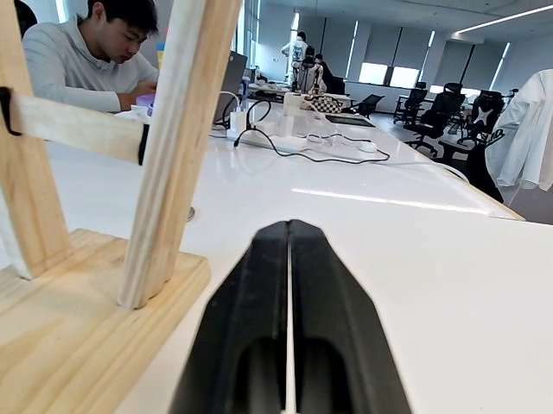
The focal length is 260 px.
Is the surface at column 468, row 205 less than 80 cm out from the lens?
yes

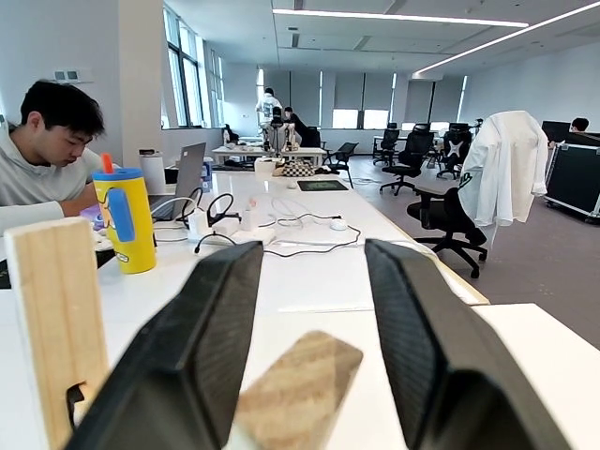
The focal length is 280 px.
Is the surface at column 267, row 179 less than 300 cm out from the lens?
yes

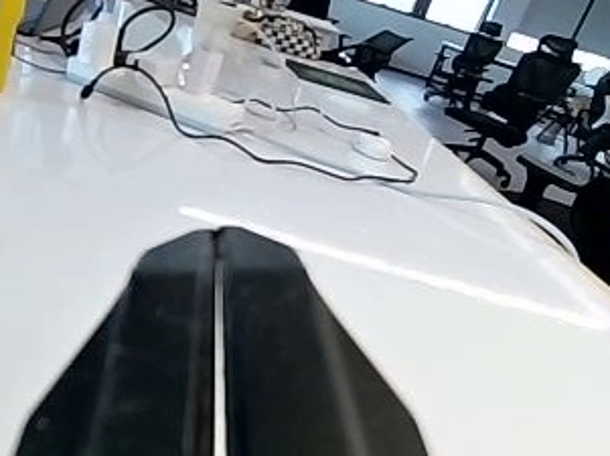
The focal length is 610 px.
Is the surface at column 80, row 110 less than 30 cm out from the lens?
no

